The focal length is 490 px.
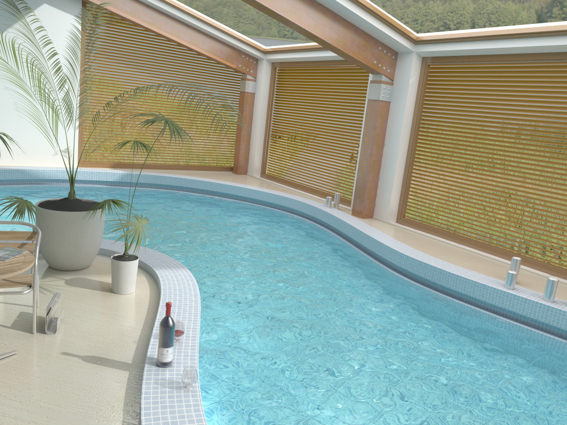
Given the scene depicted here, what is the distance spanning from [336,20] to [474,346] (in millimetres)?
5475

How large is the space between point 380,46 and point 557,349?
566cm

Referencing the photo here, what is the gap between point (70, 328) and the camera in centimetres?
378

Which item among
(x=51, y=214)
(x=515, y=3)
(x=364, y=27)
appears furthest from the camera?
(x=515, y=3)

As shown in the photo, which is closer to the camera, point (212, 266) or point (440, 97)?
point (212, 266)

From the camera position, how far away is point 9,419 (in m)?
2.69

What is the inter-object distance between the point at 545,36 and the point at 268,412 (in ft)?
20.1

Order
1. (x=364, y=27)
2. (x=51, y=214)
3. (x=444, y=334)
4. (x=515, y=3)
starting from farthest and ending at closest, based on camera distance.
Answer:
(x=515, y=3)
(x=364, y=27)
(x=444, y=334)
(x=51, y=214)

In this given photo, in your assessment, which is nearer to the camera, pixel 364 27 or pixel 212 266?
pixel 212 266

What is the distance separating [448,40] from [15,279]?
23.0 ft

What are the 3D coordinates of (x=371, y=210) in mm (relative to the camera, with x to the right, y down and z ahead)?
(1669, -37, 9336)

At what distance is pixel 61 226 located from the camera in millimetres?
4719

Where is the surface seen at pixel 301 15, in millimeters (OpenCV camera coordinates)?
(277, -3037, 7556)

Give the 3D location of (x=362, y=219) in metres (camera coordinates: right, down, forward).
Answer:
(1.48, 0.13, 9.19)

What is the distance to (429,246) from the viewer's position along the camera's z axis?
768 centimetres

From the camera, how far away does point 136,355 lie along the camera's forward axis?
3.50m

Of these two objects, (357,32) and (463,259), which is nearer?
(463,259)

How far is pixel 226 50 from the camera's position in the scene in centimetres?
1229

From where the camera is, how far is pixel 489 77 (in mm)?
7865

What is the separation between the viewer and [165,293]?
4.47m

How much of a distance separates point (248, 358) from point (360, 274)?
296 cm

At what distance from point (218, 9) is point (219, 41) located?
631cm

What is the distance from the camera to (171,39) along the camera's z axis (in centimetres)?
1149
